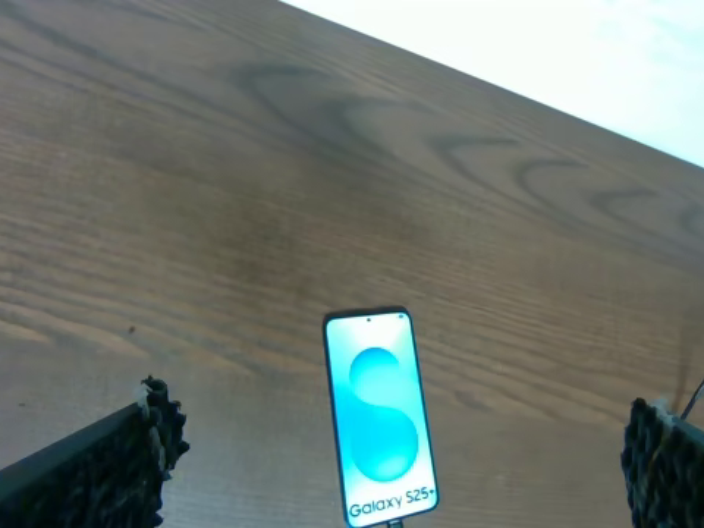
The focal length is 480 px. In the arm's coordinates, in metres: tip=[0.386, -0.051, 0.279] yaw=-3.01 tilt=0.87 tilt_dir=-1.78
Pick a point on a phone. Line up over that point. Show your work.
Phone: pixel (377, 396)
Spot straight below the gripper: (256, 435)
Gap right in the picture ≈ 0.089 m
Gap up in the picture ≈ 0.031 m
Picture right, in the arm's axes = (cos(yaw), sin(yaw)) = (cos(-3.01), sin(-3.01)) = (-0.991, -0.131)
Picture up, in the arm's axes = (-sin(yaw), cos(yaw)) = (0.131, -0.991)
Move = gap right × picture right + gap up × picture up = 0.089 × (-0.991, -0.131) + 0.031 × (0.131, -0.991) = (-0.084, -0.042) m
Target = tip + move = (0.386, -0.051) + (-0.084, -0.042) = (0.302, -0.093) m
Distance to move = √((-0.084)² + (-0.042)²) = 0.094 m
Lined up before the move (within 0.02 m)? 0.094 ≥ 0.02, so no
